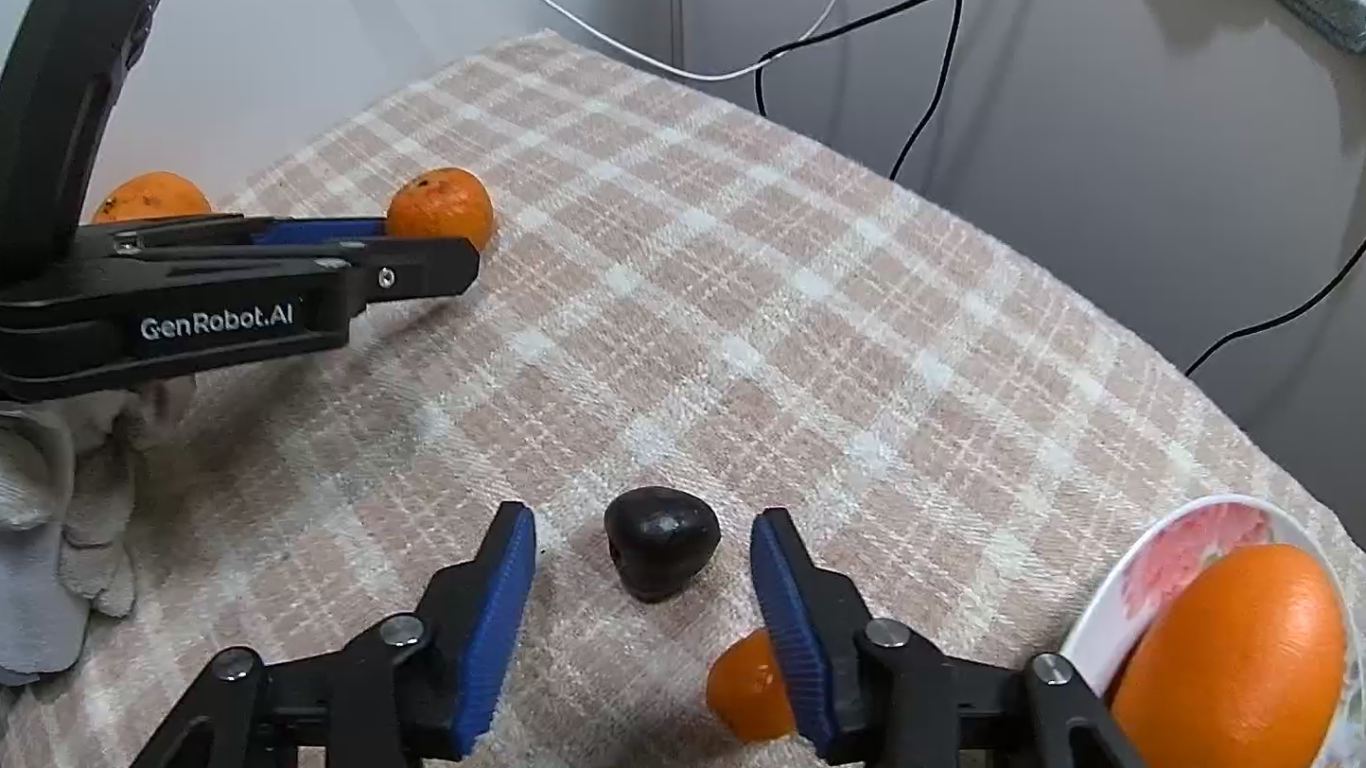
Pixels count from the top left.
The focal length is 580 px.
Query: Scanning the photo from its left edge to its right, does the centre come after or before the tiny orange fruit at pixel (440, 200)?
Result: after
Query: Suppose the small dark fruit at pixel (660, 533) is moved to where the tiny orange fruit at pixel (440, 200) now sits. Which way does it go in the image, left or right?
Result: left
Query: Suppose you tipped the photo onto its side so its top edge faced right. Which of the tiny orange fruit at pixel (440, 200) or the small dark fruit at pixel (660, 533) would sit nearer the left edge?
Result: the small dark fruit
